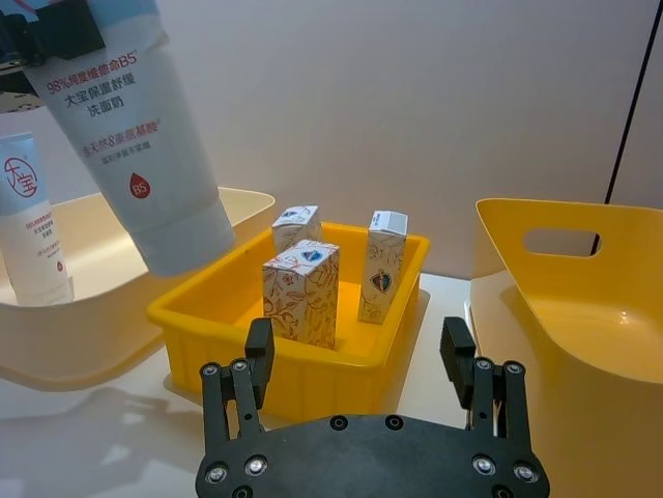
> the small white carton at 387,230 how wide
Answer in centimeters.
3.3
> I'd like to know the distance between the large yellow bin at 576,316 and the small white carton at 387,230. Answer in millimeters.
243
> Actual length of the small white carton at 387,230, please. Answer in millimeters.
112
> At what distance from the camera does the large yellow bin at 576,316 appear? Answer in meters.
0.439
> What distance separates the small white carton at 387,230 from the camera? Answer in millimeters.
371
